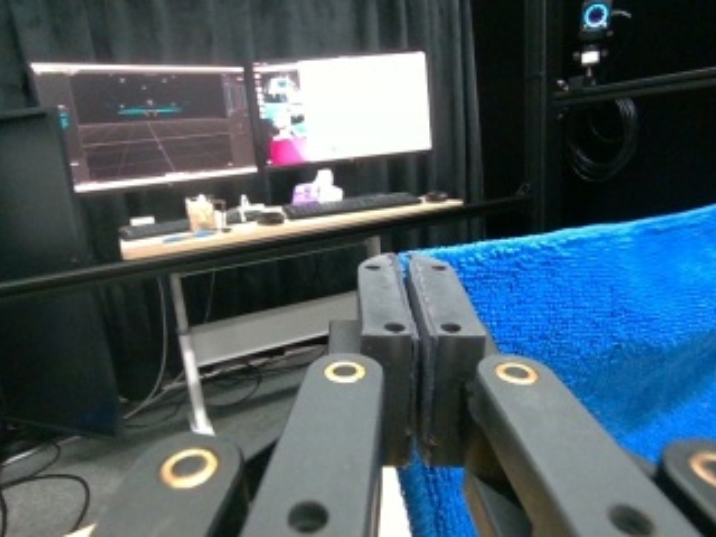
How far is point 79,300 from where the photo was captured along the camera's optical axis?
1386 mm

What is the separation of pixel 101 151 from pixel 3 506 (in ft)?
3.54

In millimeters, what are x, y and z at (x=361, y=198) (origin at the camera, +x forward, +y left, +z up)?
(1600, -10, 232)

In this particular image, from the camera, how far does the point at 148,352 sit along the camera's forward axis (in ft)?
6.22

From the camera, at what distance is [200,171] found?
1.56 metres

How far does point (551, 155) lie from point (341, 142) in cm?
69.7

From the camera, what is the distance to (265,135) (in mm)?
1650

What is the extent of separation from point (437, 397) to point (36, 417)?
75.44 inches

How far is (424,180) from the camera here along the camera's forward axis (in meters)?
2.44

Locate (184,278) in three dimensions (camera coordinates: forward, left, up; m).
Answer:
(1.866, 0.669, -0.039)

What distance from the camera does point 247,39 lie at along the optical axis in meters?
1.94

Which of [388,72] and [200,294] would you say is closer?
[388,72]

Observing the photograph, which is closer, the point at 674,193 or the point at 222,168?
the point at 674,193

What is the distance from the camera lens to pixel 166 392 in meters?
1.98

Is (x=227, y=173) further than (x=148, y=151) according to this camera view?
Yes

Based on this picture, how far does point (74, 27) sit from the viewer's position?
167.8 cm

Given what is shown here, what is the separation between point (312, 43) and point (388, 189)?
2.347 feet

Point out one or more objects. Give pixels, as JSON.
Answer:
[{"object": "towel", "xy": [663, 312]}]
